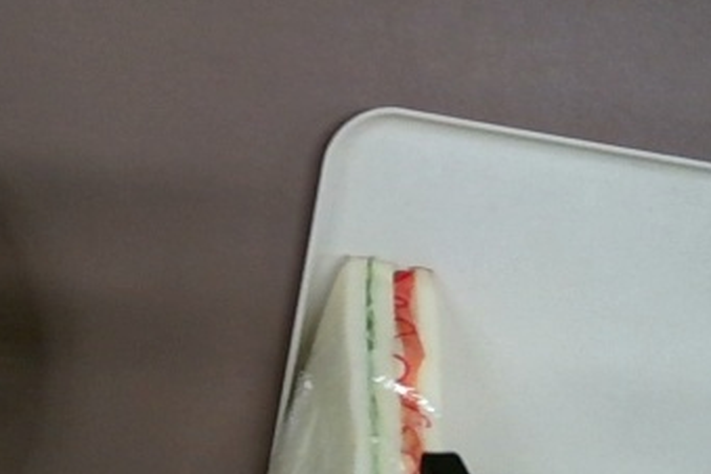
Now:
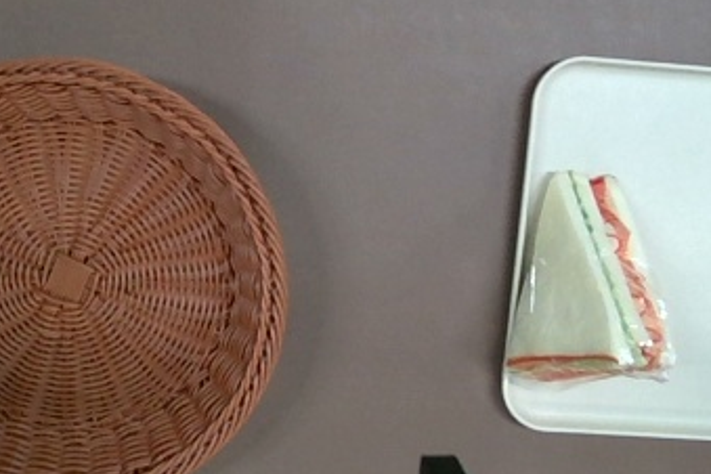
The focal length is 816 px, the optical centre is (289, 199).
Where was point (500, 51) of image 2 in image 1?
[290, 89]
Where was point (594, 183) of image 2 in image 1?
[400, 277]
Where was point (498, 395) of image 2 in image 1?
out of view
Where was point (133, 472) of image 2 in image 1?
out of view
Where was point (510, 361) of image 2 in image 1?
out of view
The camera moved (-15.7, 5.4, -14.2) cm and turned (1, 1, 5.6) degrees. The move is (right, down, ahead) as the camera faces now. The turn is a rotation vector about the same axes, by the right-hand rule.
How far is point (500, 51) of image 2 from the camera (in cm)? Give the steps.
In image 1: (290, 89)
Lens distortion: small
With the camera's turn undone = (290, 89) rotated by (-1, -1, -5.6) degrees = (266, 105)
Shift in x = 266 - 500 = -234 px
Pixels from centre = 266 - 289 = -23 px
Depth = (focal length * move right - pixels from centre * move ahead) / shift = (816 * (-15.7) - (-23) * (-14.2)) / (-234) = (-12811.2 - 326.6) / (-234) = -13137.8 / (-234) = 56.1 cm
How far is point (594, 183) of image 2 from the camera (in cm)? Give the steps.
In image 1: (400, 277)
Lens distortion: small
With the camera's turn undone = (400, 277) rotated by (-1, -1, -5.6) degrees = (393, 281)
Shift in x = 393 - 594 = -201 px
Pixels from centre = 393 - 289 = 104 px
Depth = (focal length * move right - pixels from centre * move ahead) / shift = (816 * (-15.7) - 104 * (-14.2)) / (-201) = (-12811.2 - (-1476.8)) / (-201) = -11334.4 / (-201) = 56.4 cm
